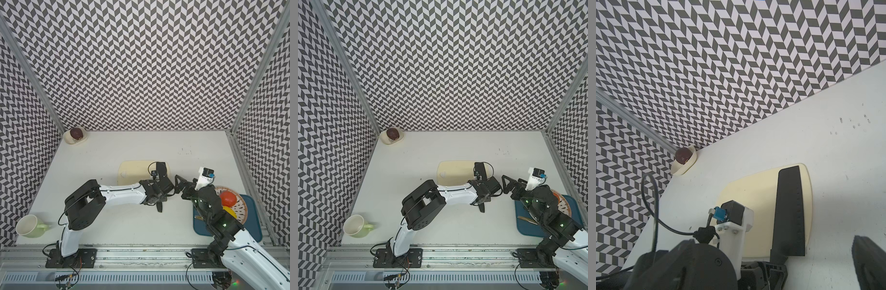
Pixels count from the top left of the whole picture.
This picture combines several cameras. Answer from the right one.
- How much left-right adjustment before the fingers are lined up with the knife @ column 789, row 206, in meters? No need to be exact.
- right by 0.07 m
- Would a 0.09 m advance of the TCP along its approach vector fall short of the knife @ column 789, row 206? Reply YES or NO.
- YES
